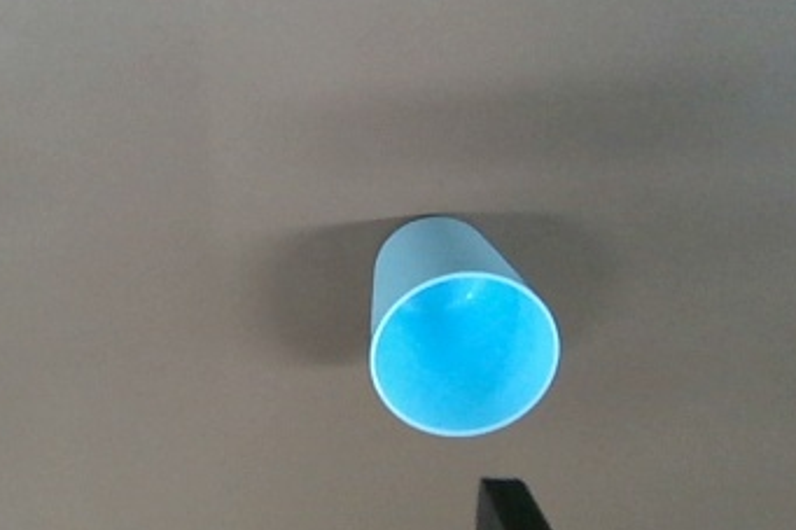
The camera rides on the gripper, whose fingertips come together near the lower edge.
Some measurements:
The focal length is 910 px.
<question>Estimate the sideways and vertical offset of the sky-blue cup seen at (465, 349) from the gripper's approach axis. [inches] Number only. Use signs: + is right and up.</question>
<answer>4.0, -1.4</answer>
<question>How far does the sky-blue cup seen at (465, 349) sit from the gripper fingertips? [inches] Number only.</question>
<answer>10.9</answer>
